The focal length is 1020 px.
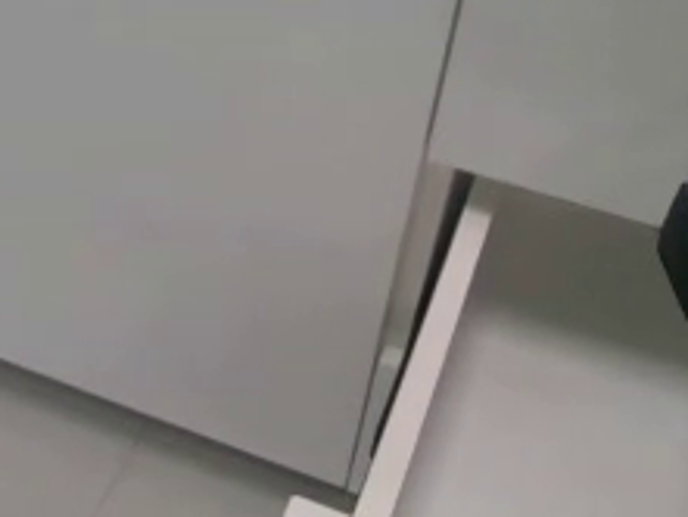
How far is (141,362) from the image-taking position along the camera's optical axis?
918 millimetres

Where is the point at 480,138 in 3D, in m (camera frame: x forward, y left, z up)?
(0.615, -0.076, 0.071)

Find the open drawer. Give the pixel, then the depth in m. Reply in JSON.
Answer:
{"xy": [596, 446], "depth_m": 0.726}

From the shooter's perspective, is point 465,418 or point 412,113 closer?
point 412,113

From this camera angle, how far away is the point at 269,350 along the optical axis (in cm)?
84.2

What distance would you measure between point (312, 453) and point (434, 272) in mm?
281

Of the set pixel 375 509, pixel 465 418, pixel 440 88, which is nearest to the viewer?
pixel 375 509

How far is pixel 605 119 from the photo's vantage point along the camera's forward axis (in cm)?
58.0

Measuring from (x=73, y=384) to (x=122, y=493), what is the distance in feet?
0.43

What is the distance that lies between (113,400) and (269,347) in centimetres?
22.5

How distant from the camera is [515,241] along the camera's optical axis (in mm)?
830

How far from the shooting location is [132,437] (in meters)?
1.07

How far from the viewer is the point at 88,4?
0.62 m

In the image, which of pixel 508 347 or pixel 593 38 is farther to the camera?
pixel 508 347

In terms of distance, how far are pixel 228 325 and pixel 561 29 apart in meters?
0.39

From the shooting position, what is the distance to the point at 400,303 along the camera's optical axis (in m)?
0.75

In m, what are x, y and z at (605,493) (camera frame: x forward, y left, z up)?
(0.704, -0.167, -0.153)

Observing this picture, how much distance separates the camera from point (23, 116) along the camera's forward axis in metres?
0.72
